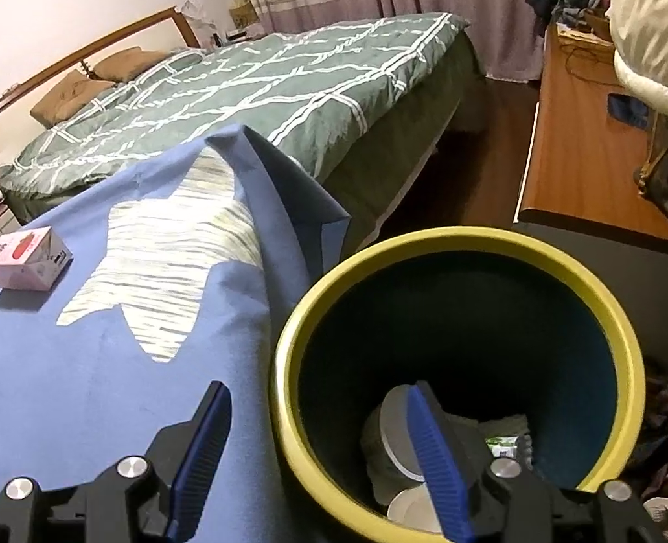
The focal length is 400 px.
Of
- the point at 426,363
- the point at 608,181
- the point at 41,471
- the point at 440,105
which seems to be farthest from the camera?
the point at 440,105

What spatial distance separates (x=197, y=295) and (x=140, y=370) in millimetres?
60

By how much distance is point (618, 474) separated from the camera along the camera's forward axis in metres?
0.144

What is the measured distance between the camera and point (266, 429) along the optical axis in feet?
0.594

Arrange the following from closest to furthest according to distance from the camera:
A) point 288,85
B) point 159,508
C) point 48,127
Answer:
point 159,508
point 288,85
point 48,127

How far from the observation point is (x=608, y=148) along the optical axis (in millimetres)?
568

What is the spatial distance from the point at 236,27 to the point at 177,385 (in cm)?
370.0

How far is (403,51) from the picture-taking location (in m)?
1.228

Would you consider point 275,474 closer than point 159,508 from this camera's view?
No

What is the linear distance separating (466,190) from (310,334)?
1.500 meters

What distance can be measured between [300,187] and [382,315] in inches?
7.84

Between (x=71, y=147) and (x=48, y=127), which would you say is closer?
(x=71, y=147)

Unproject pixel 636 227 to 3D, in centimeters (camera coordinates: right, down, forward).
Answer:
(40.8, -6.6, 42.2)

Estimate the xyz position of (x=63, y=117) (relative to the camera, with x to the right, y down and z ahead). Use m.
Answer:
(-1.508, -0.899, 1.753)

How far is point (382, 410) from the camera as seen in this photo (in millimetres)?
333

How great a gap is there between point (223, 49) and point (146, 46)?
2.242 ft

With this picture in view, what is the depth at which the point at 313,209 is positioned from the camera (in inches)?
18.66

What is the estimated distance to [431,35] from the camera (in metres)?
1.391

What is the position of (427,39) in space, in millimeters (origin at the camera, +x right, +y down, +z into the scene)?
(373, -914, 1352)

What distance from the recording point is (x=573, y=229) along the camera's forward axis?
470 millimetres

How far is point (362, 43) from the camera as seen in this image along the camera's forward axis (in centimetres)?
143.6

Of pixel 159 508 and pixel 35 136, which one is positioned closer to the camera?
pixel 159 508

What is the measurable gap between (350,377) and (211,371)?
0.494ft
